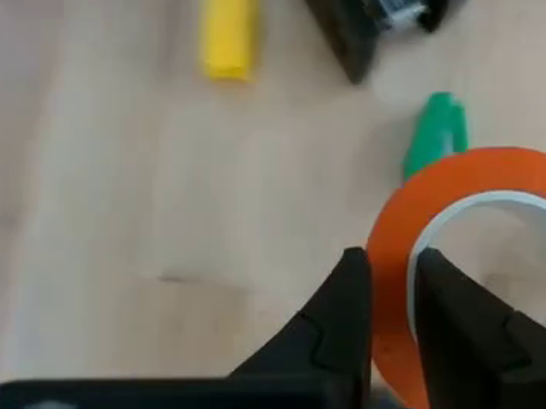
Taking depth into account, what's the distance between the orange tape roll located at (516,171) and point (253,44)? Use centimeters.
12 cm
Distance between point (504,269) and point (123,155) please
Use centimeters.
16 cm
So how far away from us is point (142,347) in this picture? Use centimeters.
19 cm
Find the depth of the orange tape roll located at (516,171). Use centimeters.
12 cm
